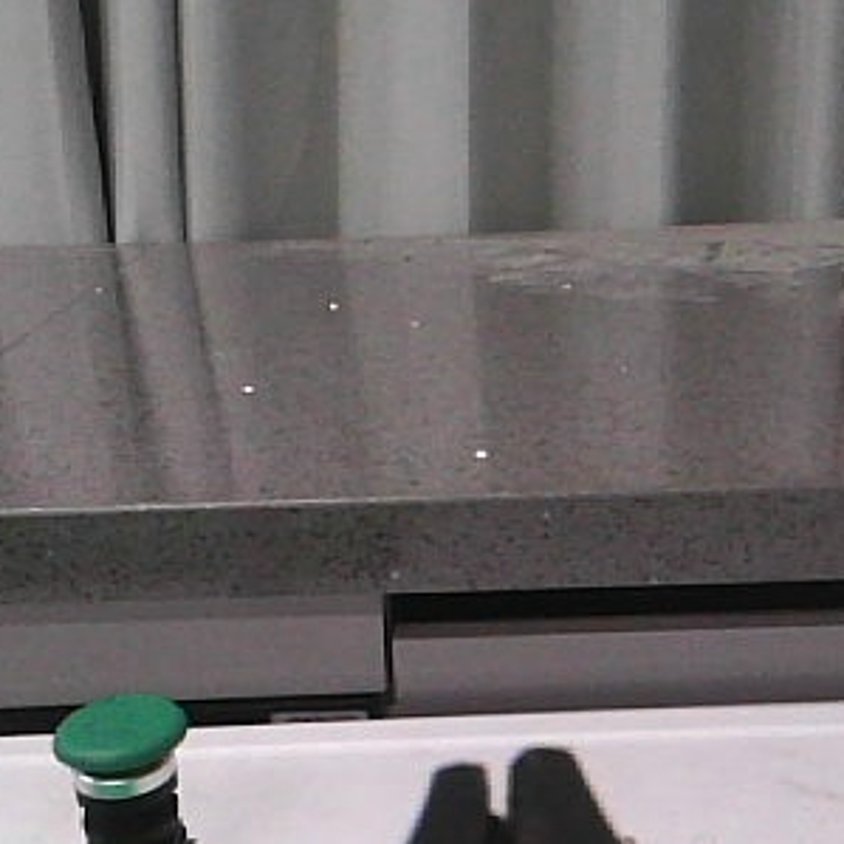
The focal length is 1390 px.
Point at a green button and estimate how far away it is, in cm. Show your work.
Pixel: (125, 732)
Edges: (57, 735), (182, 735)
Apparent size = 182 - 57 = 125 px
Physical size ≈ 3.7 cm
Depth = focal length · physical size / apparent size = 1390 · 3.7 / 125 = 41.1 cm
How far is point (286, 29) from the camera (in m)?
1.099
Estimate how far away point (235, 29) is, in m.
1.073
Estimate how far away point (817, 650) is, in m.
0.566
